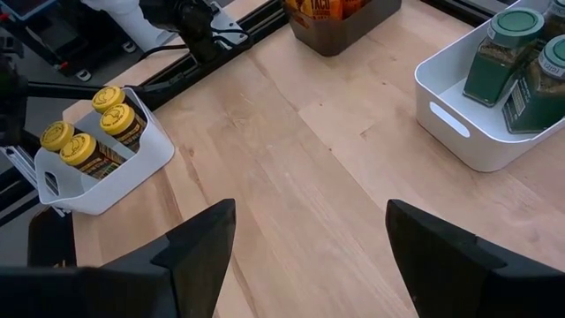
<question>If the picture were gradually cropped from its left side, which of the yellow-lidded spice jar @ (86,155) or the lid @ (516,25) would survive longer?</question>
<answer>the lid</answer>
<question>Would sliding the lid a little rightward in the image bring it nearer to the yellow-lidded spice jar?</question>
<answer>no</answer>
